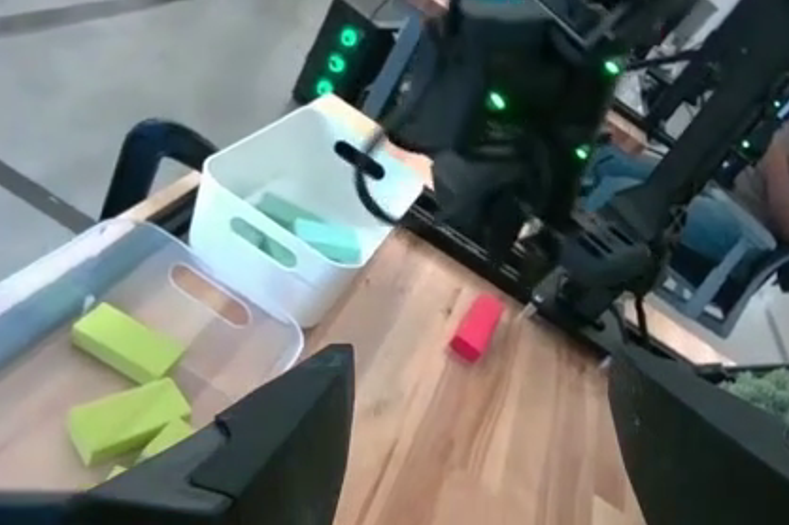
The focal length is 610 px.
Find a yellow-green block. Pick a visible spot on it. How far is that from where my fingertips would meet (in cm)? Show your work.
Where the fingertips would meet: at (494, 376), depth ≈ 11.0 cm
Yellow-green block: at (142, 352), depth ≈ 37.5 cm
Forward = object depth - fingertip depth = 37.5 - 11.0 = 26.5 cm
Right of the fingertips ≈ -19.2 cm
Down from the fingertips ≈ 3.2 cm
Straight-line distance = sqrt(forward^2 + right^2 + down^2) = sqrt(26.5^2 + (-19.2)^2 + 3.2^2) = 32.9 cm
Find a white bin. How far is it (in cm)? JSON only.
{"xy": [285, 163], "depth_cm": 57.4}
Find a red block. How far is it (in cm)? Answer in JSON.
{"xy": [478, 323], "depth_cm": 59.0}
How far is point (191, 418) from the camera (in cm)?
38.0
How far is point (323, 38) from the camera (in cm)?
244.5
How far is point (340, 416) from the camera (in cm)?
9.1
